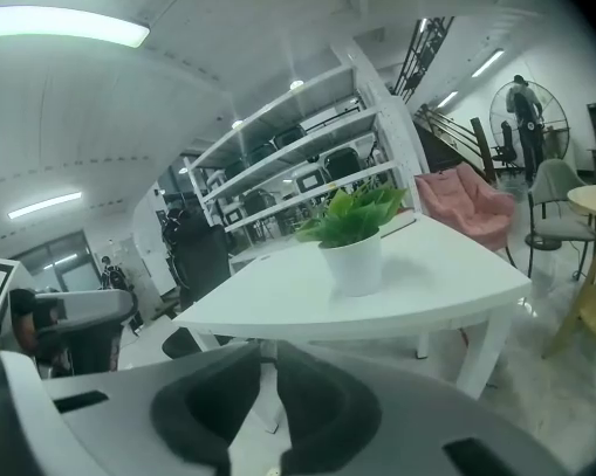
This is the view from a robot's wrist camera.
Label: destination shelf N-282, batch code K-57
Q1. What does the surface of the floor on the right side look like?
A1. It looks pale, smooth and shiny, with light reflecting off it.

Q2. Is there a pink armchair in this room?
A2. Yes, there is.

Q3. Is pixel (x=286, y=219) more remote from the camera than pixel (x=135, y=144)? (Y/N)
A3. Y.

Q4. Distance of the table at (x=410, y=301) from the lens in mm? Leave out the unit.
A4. 228

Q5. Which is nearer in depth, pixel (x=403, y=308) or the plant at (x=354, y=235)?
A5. pixel (x=403, y=308)

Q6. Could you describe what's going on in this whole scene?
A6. A gripper faces a white table with a potted plant on it, in a bright indoor space seen through a wide, distorted lens. Behind it are white shelves holding dark items, along with several chairs and a staircase. A person stands in the background near a large round fan-like frame.

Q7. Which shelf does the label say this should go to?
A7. Shelf N-282

